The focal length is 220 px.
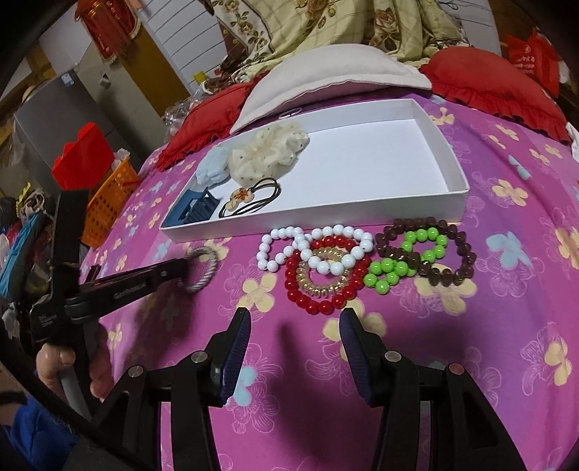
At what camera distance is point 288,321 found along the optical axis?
0.156 meters

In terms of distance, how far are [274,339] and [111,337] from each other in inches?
10.78

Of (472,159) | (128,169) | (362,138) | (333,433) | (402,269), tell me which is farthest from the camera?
(128,169)

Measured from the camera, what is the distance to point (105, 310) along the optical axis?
110mm

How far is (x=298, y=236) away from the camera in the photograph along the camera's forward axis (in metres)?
0.176

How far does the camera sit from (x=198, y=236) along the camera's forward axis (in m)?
0.249

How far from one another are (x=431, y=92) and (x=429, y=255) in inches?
14.14

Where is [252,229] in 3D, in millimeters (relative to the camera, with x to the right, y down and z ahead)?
(-38, -27, 213)

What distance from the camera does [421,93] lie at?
10.55 inches

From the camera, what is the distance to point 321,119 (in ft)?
0.938

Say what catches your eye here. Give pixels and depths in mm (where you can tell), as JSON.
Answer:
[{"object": "brown bracelet", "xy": [434, 254]}, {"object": "charm", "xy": [250, 199], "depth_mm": 251}, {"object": "white tray", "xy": [459, 196], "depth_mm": 123}, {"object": "blue clip", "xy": [197, 209], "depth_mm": 251}, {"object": "ring", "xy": [201, 269]}, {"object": "cover", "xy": [506, 325]}]

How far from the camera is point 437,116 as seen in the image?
227 mm

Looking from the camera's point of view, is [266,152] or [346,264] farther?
[266,152]

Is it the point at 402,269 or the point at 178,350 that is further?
the point at 178,350

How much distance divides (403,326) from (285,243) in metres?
0.121

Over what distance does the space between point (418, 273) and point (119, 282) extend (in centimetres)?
20.9

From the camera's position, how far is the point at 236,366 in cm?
8.0

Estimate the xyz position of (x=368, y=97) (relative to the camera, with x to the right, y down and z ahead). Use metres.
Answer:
(0.150, -0.313, 0.335)
